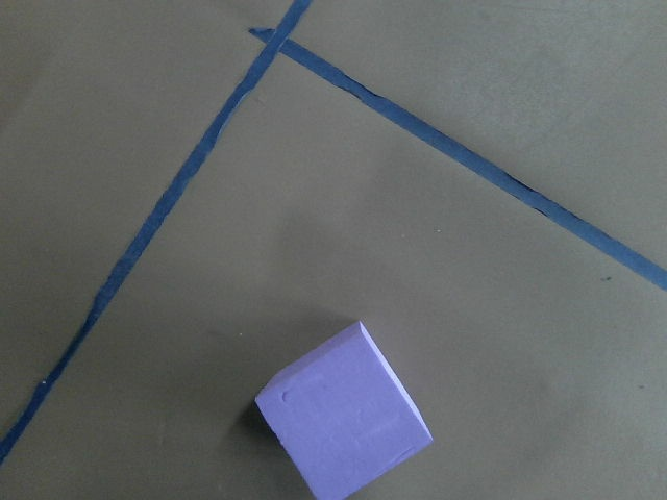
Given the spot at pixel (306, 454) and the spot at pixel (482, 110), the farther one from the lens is the spot at pixel (482, 110).
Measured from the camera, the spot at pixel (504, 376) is 28 cm away.
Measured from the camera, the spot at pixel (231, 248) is 29 cm away.
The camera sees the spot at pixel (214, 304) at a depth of 29 cm.
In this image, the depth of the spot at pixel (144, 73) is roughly 30 cm.
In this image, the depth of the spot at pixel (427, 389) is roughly 28 cm.
